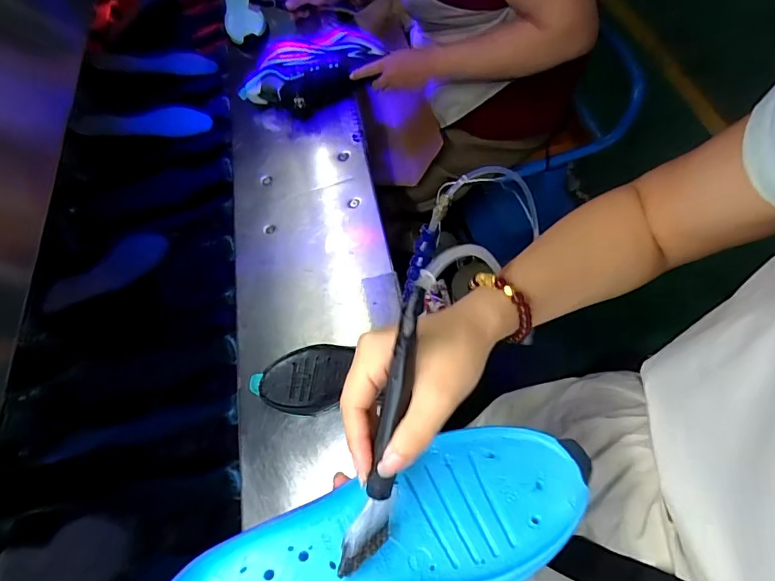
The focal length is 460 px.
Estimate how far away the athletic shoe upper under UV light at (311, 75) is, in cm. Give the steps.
Opposite edges: (242, 99), (374, 36)
Real size across the line of sight ≈ 25.6 cm
Apparent size = √((374 − 242)² + (99 − 36)²) = 146 px
Depth = focal length × real size ÷ apparent size = 460 × 25.6 ÷ 146 = 80.7 cm
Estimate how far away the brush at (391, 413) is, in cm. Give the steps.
Opposite edges: (422, 287), (349, 575)
Real size across the line of sight ≈ 17.0 cm
Apparent size = √((422 − 349)² + (575 − 287)²) = 297 px
Depth = focal length × real size ÷ apparent size = 460 × 17.0 ÷ 297 = 26.3 cm
